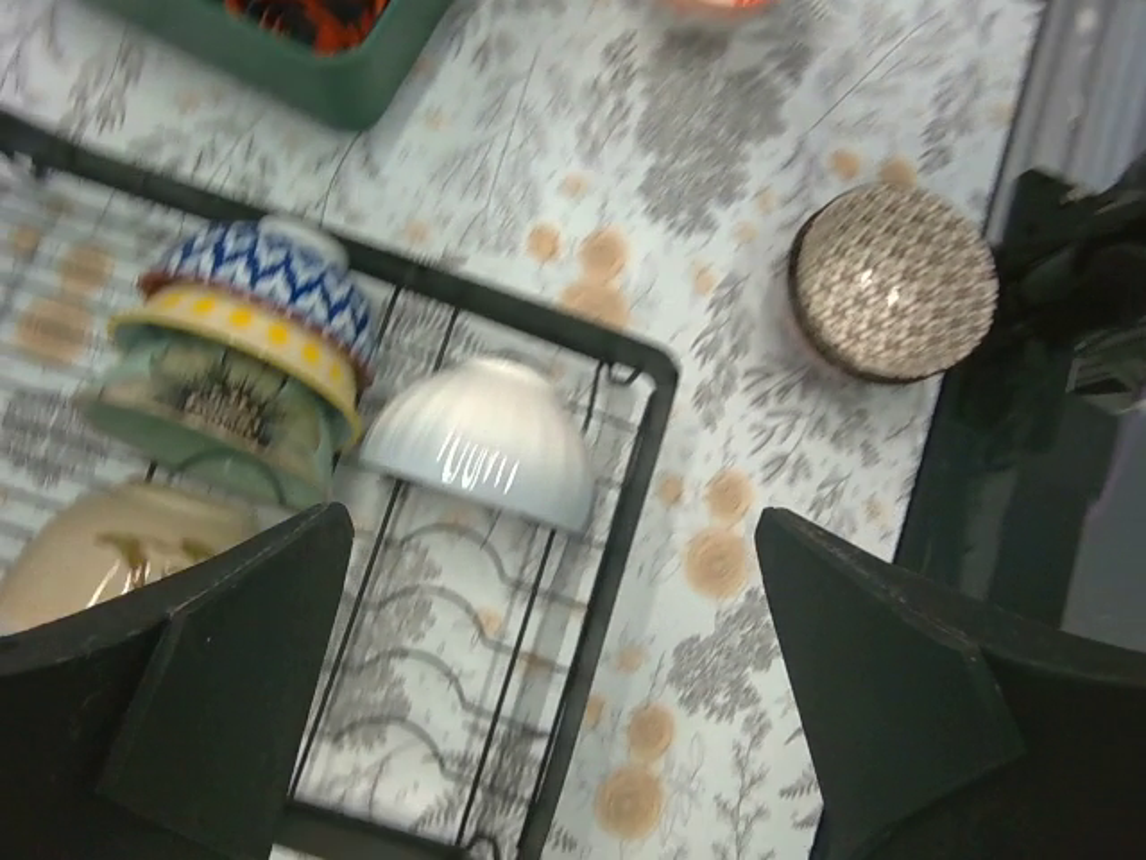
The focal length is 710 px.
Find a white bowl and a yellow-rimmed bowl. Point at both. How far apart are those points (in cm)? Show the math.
White bowl: pixel (478, 430), depth ≈ 29.9 cm
Yellow-rimmed bowl: pixel (192, 309), depth ≈ 29.0 cm
Offset in the image plane ≈ 12.9 cm
Depth offset = 29.9 − 29.0 = 0.9 cm
Distance = √(offset in the image plane² + depth offset²) = √(12.9² + 0.9²) = 12.9 cm
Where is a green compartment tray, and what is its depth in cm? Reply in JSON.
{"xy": [348, 88], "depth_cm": 38.5}
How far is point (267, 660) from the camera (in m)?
0.11
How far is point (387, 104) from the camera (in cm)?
43.9
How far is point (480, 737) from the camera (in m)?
0.40
